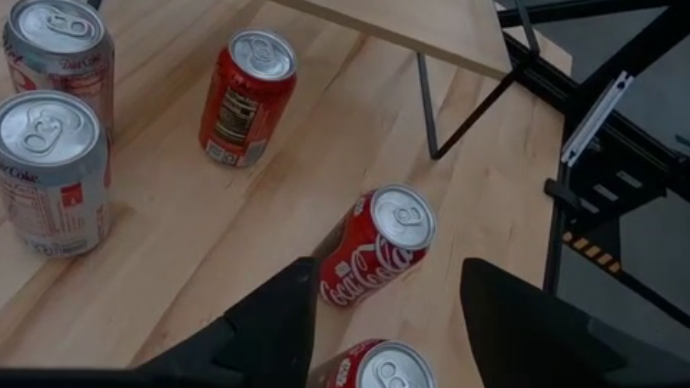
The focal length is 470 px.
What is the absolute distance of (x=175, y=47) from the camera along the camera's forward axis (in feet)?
1.61

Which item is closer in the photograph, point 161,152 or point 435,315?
point 161,152

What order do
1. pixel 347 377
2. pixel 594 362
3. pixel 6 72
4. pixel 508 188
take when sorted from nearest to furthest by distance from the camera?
1. pixel 594 362
2. pixel 347 377
3. pixel 6 72
4. pixel 508 188

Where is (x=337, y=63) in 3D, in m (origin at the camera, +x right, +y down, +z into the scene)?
(-0.010, -0.163, 0.583)

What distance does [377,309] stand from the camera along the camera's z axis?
432mm

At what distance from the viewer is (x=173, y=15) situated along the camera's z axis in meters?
0.51

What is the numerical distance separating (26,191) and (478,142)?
0.51 metres

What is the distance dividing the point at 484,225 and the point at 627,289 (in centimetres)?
176.7

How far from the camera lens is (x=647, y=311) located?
1.91 meters

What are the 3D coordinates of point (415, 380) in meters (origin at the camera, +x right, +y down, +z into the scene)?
(0.043, 0.113, 0.279)

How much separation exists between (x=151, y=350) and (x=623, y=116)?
0.78 m

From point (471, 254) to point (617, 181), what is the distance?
42.2 centimetres

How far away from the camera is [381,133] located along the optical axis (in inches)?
21.69

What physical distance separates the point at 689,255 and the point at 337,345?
2.55 metres

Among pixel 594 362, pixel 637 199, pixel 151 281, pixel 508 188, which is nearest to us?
pixel 594 362

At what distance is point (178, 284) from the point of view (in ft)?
1.22

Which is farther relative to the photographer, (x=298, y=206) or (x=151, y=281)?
(x=298, y=206)

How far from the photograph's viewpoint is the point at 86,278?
348 millimetres

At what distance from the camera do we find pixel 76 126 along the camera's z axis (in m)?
0.27

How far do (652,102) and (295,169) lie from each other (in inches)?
129.21

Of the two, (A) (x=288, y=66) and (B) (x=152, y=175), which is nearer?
(A) (x=288, y=66)

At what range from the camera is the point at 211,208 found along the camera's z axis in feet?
1.37

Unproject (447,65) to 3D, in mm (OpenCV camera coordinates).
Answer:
(149, -188, 677)
